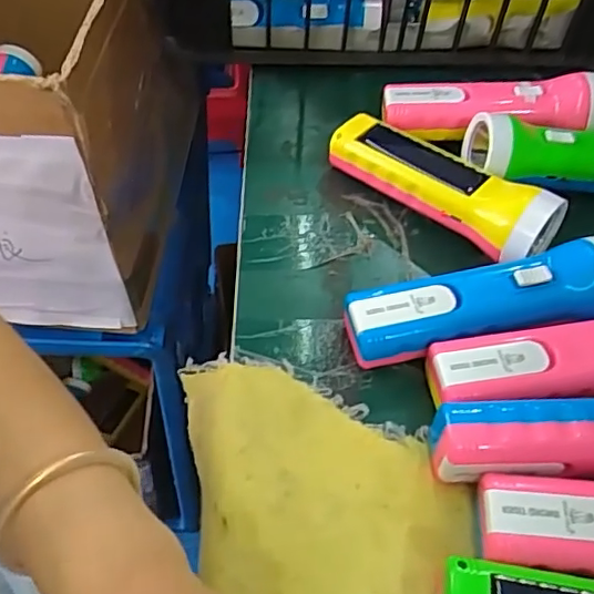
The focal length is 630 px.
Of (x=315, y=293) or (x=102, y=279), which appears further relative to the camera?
(x=102, y=279)

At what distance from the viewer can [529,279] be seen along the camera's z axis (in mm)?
353

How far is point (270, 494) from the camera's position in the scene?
1.036 feet

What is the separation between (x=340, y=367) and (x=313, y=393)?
0.082 feet

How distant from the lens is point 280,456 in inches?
12.90

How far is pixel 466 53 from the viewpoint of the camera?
1.762ft

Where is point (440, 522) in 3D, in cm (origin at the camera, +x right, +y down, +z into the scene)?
(7.1, 11.1, 30.9)

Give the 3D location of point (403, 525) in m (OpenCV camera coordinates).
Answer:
(0.053, 0.113, 0.308)

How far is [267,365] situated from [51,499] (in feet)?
0.484

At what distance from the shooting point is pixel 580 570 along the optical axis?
0.896 ft

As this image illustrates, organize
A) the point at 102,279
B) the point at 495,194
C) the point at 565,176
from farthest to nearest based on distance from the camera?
the point at 102,279 > the point at 565,176 > the point at 495,194

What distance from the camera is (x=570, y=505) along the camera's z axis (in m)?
0.283

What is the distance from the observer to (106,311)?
546 millimetres

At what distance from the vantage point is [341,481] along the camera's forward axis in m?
0.321

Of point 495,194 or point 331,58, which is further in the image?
point 331,58

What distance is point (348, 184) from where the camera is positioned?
0.457 meters

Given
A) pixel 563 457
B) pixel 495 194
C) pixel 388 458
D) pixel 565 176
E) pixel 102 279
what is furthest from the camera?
pixel 102 279

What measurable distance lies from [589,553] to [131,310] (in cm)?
39.6

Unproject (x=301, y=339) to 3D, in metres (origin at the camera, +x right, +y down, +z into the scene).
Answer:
(0.003, 0.026, 0.374)

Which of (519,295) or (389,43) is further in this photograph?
(389,43)

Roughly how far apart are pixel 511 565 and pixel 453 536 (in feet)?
0.120

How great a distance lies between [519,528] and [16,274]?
41.5 centimetres

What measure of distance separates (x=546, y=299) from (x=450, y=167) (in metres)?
0.118
